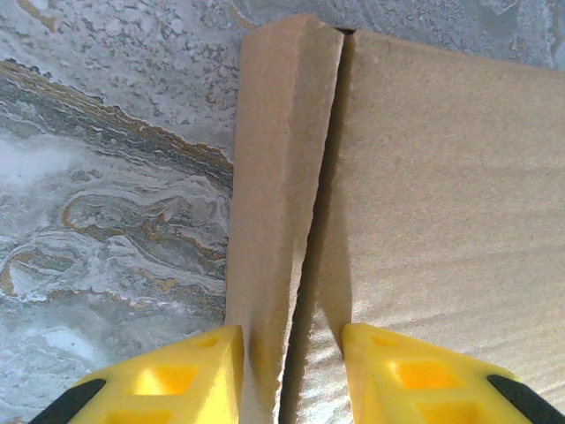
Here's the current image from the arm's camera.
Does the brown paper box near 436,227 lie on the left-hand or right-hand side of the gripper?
Right.
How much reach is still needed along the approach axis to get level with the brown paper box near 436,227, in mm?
21 mm.
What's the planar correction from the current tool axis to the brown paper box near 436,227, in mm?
Right 42 mm and up 24 mm.
